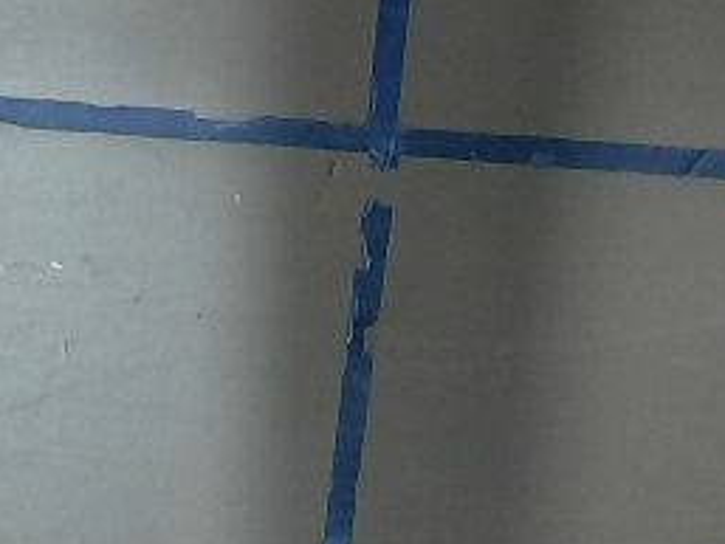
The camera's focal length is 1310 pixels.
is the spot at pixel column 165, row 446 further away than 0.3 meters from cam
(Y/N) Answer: Y
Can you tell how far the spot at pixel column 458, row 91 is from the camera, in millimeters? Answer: 429
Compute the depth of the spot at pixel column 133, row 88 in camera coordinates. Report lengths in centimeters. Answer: 41.7
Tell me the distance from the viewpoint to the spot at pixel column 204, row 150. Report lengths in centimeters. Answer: 42.7
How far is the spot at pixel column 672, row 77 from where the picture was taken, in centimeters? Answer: 43.5
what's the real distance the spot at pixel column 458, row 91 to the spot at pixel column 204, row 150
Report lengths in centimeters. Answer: 8.5
